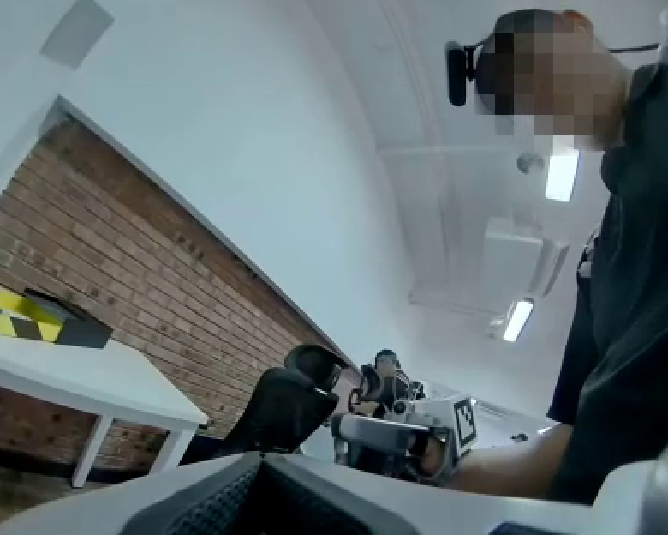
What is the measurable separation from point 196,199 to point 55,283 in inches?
27.28

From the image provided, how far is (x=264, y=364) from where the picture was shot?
68.27 inches

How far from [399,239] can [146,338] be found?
123.88 inches

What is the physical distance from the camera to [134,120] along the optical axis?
2.577ft

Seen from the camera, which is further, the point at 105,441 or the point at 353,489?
the point at 105,441

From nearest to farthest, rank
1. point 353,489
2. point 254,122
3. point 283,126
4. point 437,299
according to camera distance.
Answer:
point 353,489 → point 254,122 → point 283,126 → point 437,299

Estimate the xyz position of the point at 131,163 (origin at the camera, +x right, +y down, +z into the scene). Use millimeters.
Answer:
(-831, -504, 908)

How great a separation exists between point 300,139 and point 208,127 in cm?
69.7

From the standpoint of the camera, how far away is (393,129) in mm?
2518

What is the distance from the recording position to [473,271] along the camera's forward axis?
369.1 centimetres

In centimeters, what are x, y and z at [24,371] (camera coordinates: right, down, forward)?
(-54.7, 15.6, 23.1)

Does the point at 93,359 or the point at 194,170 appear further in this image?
the point at 194,170

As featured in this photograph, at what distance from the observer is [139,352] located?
0.91 meters

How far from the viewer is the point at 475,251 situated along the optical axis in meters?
3.41

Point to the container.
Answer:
[36,318]

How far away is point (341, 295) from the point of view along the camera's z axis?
7.506ft

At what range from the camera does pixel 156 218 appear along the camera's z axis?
1.03 meters

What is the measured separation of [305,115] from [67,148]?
138.7 centimetres
